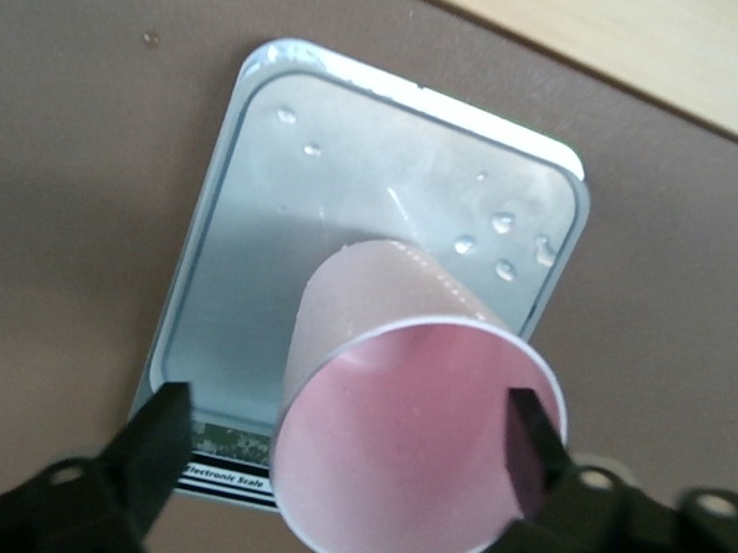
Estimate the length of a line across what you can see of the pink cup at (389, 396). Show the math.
Actual span ≈ 7.5 cm
Edges: (282, 396), (560, 396)
Span in the image = 560 - 282 = 278 px
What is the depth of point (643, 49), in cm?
24.2
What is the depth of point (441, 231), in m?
0.212
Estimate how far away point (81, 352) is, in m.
0.249
